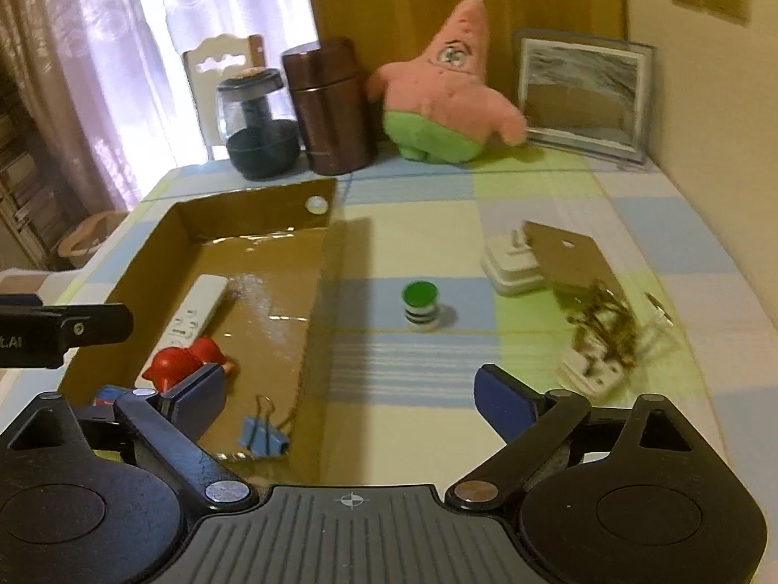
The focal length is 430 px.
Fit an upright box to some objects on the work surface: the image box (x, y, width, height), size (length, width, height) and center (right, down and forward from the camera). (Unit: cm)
- green and white jar: [402, 281, 39, 52]; [2.9, 2.6, 3.0]; [2.8, 1.5, 36.1] cm

